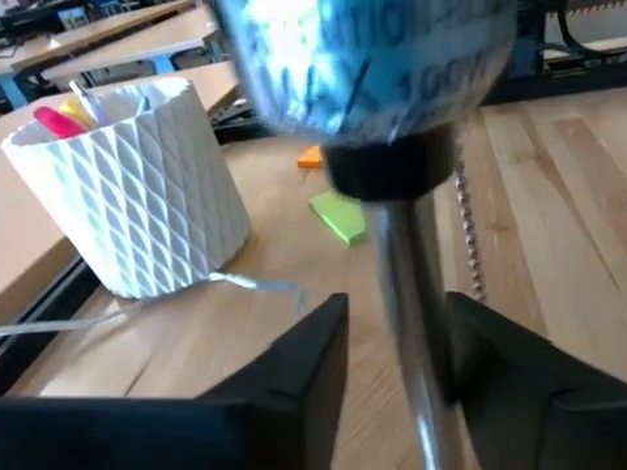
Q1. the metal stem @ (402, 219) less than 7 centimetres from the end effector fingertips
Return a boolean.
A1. True

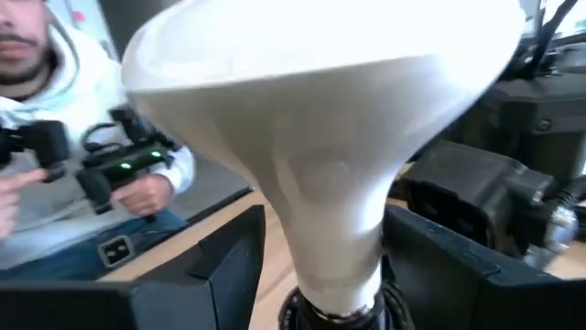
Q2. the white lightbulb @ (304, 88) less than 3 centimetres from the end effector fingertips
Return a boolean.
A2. False

